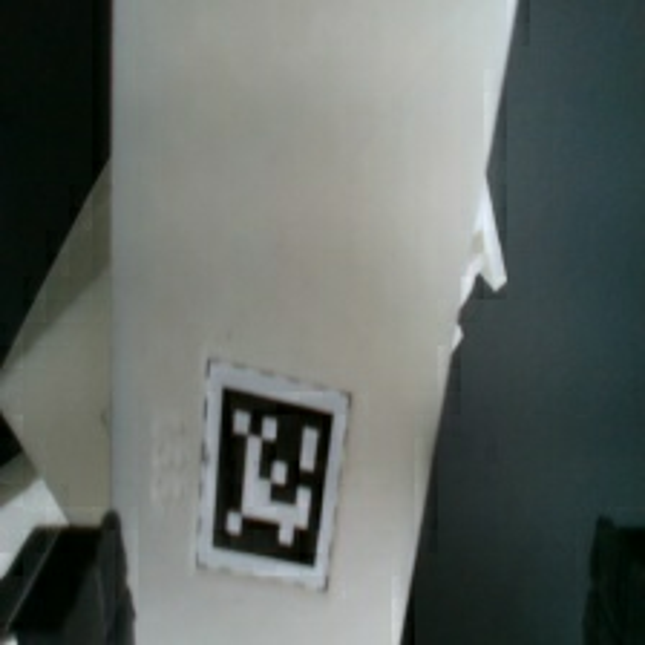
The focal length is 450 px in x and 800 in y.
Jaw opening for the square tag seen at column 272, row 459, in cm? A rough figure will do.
roughly 3 cm
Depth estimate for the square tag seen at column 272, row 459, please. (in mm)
roughly 86 mm
